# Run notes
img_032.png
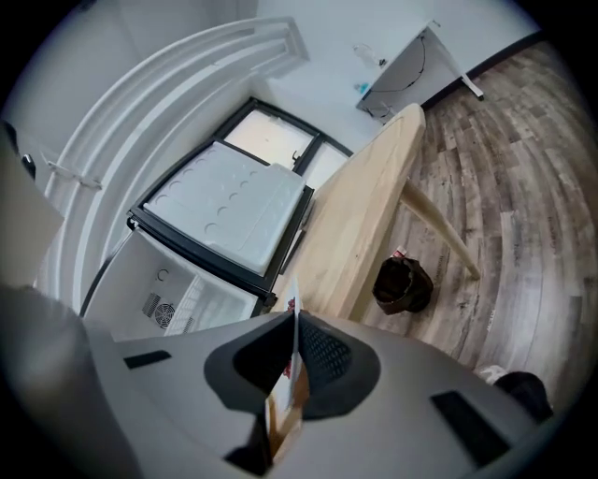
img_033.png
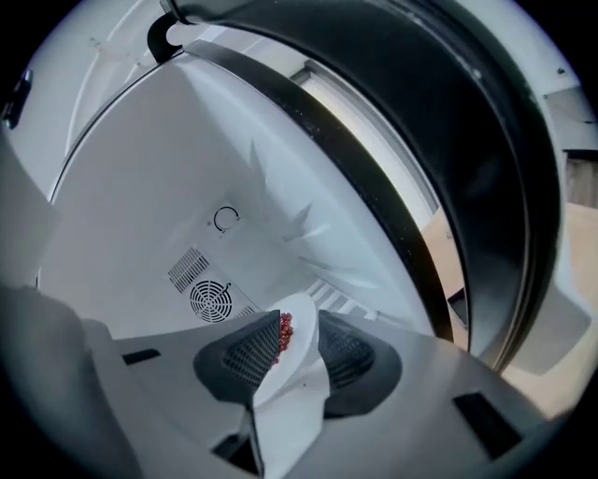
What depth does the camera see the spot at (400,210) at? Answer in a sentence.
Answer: The spot at (400,210) sits 52 millimeters from the camera.
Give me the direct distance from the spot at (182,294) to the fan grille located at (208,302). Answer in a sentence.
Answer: The 3D distance between the spot at (182,294) and the fan grille located at (208,302) comes to 60 millimeters.
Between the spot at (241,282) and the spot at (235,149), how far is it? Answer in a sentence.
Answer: The real-world distance between the spot at (235,149) and the spot at (241,282) is approximately 215 millimeters.
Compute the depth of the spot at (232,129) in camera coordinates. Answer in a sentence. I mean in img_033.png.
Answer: The camera is separated from the spot at (232,129) by 58 millimeters.
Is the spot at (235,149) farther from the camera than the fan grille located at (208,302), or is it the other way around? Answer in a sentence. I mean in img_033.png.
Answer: Between the spot at (235,149) and the fan grille located at (208,302), the more distant from the lens is the fan grille located at (208,302).
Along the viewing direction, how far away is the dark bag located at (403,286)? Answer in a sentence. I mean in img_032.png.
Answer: Judging by eye, the dark bag located at (403,286) is 607 millimeters from the camera.
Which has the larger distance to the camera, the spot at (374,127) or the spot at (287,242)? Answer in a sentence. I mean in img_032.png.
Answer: Of the spot at (374,127) and the spot at (287,242), the one with the larger depth is the spot at (374,127).
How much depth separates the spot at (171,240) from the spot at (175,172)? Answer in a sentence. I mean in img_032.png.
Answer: The spot at (175,172) is farther from the camera than the spot at (171,240) by 55 millimeters.
